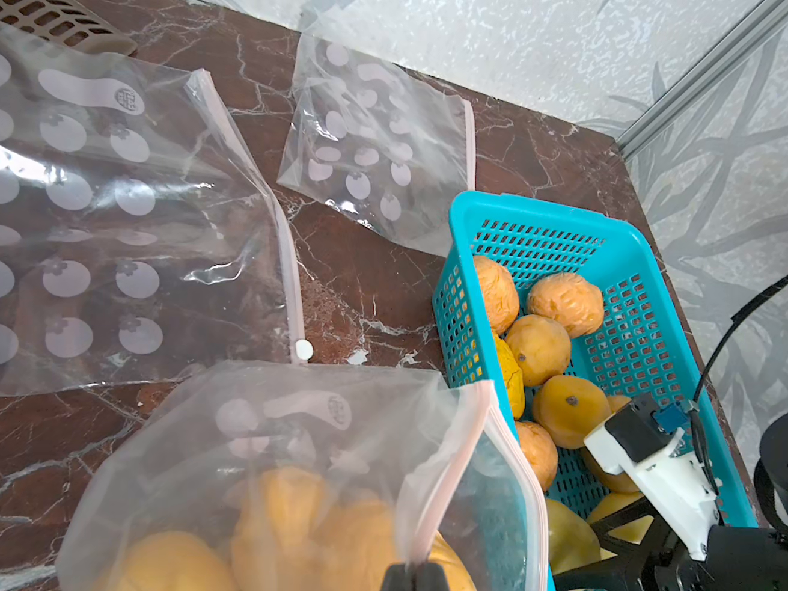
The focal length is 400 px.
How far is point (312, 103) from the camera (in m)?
0.390
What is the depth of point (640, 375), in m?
0.440
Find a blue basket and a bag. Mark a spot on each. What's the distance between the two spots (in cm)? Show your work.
Blue basket: at (544, 239), depth ≈ 40.3 cm
Bag: at (95, 229), depth ≈ 28.6 cm
Offset in the image plane ≈ 35.7 cm
Depth offset = 40.3 − 28.6 = 11.7 cm
Distance = √(offset in the image plane² + depth offset²) = √(35.7² + 11.7²) = 37.6 cm
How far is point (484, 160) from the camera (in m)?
0.534
